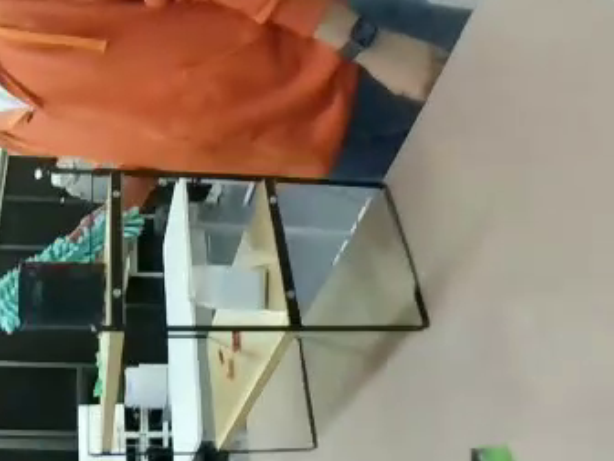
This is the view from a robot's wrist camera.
How far back from the lens is the surface at (439, 211), in centimetres? Digits only.
Answer:
70.0
Checking: how far is the surface at (589, 35) from my camera right now, in centimetres? Digits only.
Answer:
47.7
closest to cam between the surface at (198, 149) and the shelf located at (260, 282)?
Answer:
shelf located at (260, 282)
What is the depth value of the surface at (101, 149), in centimetres? Digits only.
Answer:
94.5
is the surface at (267, 269) nearer to camera compared to the surface at (318, 439)
Answer:
Yes.
At what distance from the camera does the surface at (384, 123) appear, in centimetres? Digits only.
Answer:
103.9
Determine the distance from the shelf located at (260, 282) to the surface at (589, 35). In centimetres, please. Digits only.
Answer:
43.5
If I drew a straight line from the surface at (384, 123) to the surface at (198, 149), how long would it be, in centimetres? Digits only.
Answer:
30.1
